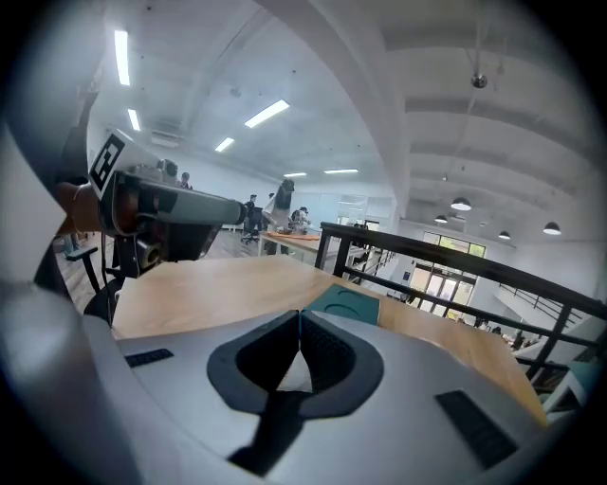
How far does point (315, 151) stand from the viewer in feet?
16.574

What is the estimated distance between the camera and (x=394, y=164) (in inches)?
88.46

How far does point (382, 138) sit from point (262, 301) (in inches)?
86.45

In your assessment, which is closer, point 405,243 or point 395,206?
point 405,243

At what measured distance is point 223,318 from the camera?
306mm

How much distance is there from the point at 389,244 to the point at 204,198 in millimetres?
767

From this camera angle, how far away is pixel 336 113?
2821mm

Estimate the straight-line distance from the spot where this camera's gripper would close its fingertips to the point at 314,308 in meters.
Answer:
0.234

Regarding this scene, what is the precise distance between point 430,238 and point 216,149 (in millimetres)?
10023

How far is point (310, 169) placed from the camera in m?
6.675

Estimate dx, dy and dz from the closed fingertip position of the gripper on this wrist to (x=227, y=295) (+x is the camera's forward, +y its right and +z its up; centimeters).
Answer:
(30.2, -23.4, -12.0)

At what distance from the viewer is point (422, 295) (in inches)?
23.85

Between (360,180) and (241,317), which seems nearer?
(241,317)

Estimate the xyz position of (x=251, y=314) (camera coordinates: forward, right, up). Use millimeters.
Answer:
(353, -139, -200)

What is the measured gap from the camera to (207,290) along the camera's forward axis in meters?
0.400

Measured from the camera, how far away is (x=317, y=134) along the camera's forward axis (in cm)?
392.0

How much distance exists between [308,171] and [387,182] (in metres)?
3.731

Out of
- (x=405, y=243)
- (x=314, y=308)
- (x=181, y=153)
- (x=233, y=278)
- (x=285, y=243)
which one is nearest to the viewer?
(x=314, y=308)

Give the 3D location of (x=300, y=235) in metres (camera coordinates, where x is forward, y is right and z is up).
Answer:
(2.120, -0.042, 0.080)

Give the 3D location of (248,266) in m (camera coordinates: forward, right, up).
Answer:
(0.665, -0.267, -0.126)

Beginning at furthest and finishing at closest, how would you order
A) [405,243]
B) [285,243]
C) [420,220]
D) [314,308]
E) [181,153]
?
[420,220], [181,153], [285,243], [405,243], [314,308]

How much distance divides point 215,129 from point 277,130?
2.195 metres

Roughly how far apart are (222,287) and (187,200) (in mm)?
420

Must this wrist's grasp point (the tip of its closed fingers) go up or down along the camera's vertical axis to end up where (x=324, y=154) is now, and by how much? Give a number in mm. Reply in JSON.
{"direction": "up", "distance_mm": 3501}

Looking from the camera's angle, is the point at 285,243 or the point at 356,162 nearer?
the point at 285,243

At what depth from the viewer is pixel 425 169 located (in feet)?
12.198

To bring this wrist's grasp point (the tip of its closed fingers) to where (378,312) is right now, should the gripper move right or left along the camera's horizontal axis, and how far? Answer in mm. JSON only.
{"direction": "right", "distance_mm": 207}
